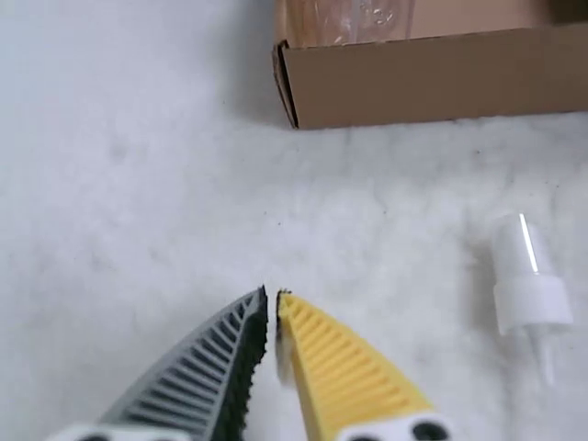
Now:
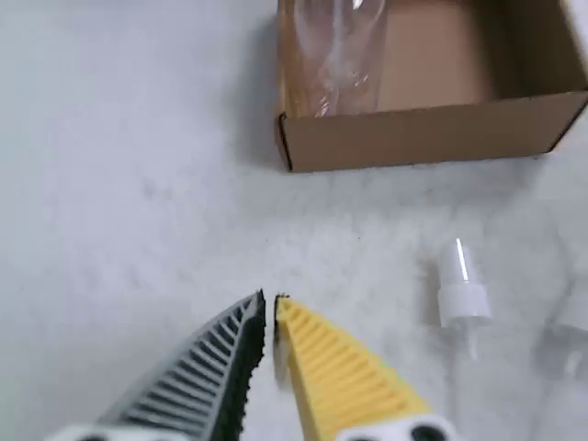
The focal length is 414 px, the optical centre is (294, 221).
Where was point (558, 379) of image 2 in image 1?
out of view
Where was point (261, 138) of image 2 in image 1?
[259, 86]
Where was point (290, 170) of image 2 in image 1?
[296, 126]
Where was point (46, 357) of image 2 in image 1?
out of view
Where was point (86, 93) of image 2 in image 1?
[47, 34]
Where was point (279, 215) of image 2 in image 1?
[280, 182]
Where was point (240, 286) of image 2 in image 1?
[227, 273]
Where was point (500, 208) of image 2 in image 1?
[573, 175]
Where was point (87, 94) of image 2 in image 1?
[48, 36]
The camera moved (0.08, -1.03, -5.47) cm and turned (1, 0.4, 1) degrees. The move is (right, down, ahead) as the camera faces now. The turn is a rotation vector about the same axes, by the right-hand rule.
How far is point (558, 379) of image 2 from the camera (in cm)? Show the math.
In image 1: out of view, so can't triangulate
Depth: about 18.8 cm
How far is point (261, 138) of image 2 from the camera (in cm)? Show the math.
In image 1: (259, 86)
Lens distortion: small
With the camera's turn undone = (259, 86) rotated by (-1, -0.4, -1) degrees = (254, 95)
Shift in y = 95 - 138 = -43 px
Pixels from centre = 95 - 221 = -126 px
Depth = (focal length * move down - pixels from centre * move ahead) / shift = (414 * (-1.03) - (-126) * (-5.47)) / (-43) = (-426.42 - 689.22) / (-43) = -1115.64 / (-43) = 25.9 cm
